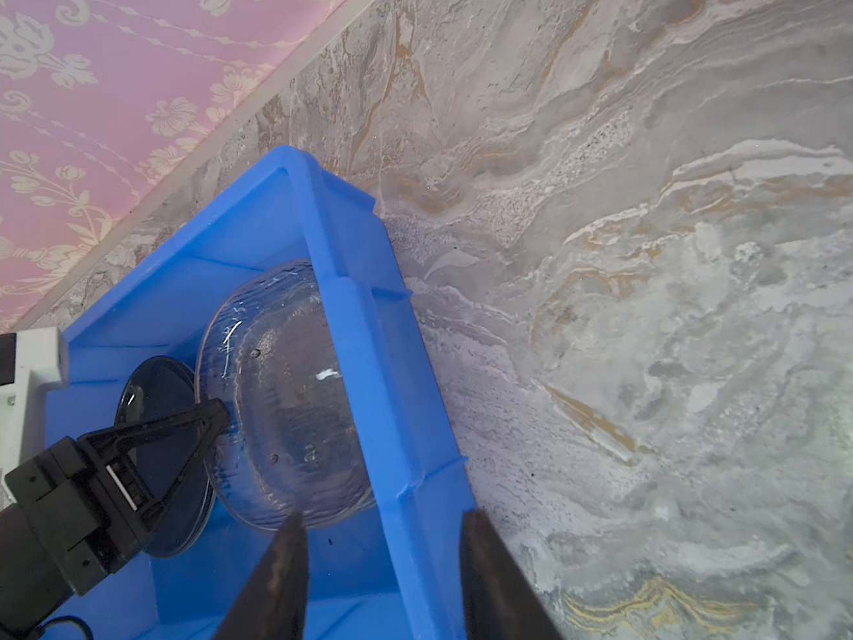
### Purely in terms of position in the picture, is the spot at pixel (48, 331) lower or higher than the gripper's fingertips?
Higher

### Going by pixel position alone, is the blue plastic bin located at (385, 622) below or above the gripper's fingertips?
Below

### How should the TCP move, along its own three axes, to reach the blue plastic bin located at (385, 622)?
0.004 m to the right, 0.172 m down and 0.074 m forward

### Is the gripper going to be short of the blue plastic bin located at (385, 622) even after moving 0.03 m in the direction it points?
Yep

